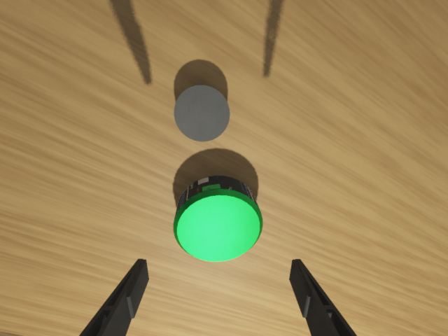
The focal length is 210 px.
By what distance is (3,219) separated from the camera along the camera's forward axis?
0.209 metres

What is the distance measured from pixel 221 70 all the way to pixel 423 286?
42.3 centimetres

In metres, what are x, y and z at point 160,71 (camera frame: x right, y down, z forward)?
(-0.051, -0.078, 0.169)

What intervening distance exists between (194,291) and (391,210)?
0.264 m

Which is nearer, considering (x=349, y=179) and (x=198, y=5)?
(x=198, y=5)

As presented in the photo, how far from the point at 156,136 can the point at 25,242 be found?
18.7 cm

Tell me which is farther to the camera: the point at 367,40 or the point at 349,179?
the point at 349,179

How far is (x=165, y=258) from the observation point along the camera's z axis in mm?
249

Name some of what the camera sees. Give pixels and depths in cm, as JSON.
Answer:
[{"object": "can", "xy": [217, 219], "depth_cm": 19.0}, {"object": "cap", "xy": [202, 113], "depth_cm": 16.7}]

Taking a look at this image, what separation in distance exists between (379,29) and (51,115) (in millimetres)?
280

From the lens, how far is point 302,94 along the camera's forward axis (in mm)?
186

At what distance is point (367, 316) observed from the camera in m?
0.335

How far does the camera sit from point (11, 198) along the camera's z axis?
0.201 meters

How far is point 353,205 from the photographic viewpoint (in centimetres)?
24.2

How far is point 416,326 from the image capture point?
1.181ft

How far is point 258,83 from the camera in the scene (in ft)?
0.588

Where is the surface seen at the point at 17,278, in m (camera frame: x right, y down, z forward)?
(-0.237, 0.128, 0.241)
